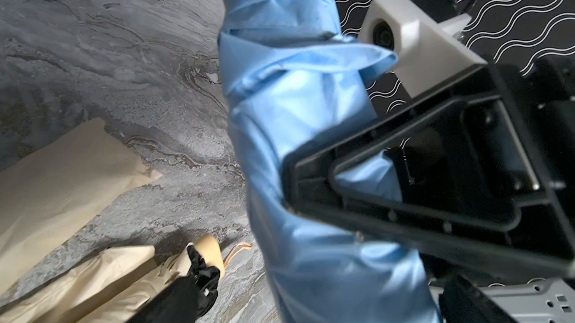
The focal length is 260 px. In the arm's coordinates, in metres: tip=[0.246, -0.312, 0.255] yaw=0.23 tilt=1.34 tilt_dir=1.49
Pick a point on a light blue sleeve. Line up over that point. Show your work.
Light blue sleeve: pixel (287, 85)
Going straight down, the gripper lands at: (322, 292)
Error right in the image ≈ -0.050 m
Error up in the image ≈ 0.041 m
Image right, in the arm's axes = (cos(yaw), sin(yaw)) = (cos(0.23), sin(0.23)) = (0.974, 0.228)
Image up, in the arm's axes = (-sin(yaw), cos(yaw)) = (-0.228, 0.974)
Move = error right · image right + error up · image up = -0.050 · (0.974, 0.228) + 0.041 · (-0.228, 0.974) = (-0.058, 0.029) m
Goal = tip + move = (0.246, -0.312) + (-0.058, 0.029) = (0.188, -0.283) m
Length of the move = √((-0.058)² + 0.029²) = 0.065 m
Already lined up (within 0.02 m)? 0.065 ≥ 0.02, so no
